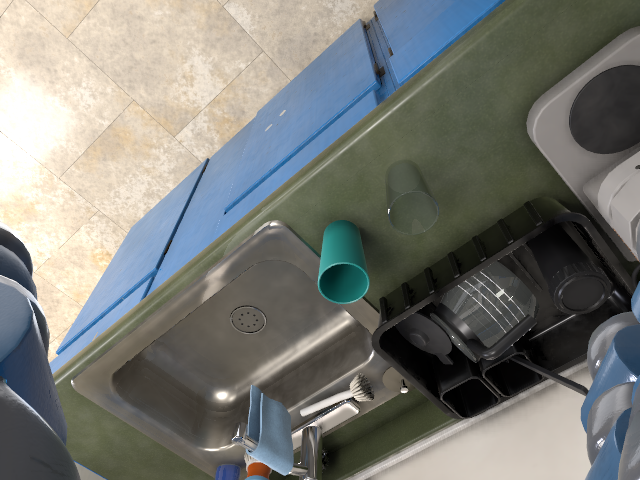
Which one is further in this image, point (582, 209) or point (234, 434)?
point (234, 434)

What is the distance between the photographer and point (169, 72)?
1.70 m

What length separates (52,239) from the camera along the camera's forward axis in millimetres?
2040

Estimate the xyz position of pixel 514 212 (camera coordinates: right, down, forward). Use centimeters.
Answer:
(32.6, -4.6, 90.3)

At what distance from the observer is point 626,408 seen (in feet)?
0.31

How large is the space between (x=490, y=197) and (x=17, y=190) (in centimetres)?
171.8

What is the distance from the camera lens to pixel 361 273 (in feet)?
2.87

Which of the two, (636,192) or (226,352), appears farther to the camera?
(226,352)

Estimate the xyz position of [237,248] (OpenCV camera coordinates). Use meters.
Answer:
(-0.146, 0.015, 0.956)

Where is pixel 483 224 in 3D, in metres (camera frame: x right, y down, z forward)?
(0.282, -0.027, 0.928)

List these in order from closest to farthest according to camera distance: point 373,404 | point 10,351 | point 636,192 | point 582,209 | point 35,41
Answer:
point 10,351
point 636,192
point 582,209
point 373,404
point 35,41

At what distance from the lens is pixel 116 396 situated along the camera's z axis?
3.843 ft

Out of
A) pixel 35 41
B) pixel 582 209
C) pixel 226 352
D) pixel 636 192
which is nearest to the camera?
pixel 636 192

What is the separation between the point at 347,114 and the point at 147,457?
926 millimetres

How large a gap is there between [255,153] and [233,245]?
16.72 inches

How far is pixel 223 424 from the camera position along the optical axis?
1.31 metres

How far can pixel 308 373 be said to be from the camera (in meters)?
1.22

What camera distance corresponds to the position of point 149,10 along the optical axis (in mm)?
1603

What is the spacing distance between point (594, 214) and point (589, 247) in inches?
2.79

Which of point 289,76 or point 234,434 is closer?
point 234,434

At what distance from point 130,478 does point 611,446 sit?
1.45 m

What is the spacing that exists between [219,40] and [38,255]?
111.6 cm

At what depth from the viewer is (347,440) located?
1238mm
